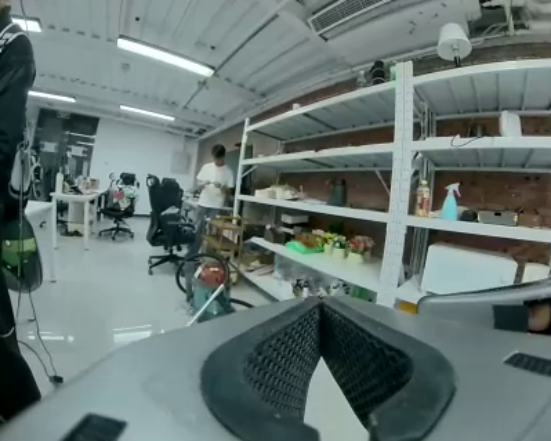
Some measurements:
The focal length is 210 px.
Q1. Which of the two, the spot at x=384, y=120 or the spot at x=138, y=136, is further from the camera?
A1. the spot at x=138, y=136

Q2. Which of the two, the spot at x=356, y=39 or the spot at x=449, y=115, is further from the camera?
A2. the spot at x=356, y=39

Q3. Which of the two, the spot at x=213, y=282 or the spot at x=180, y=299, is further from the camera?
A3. the spot at x=180, y=299

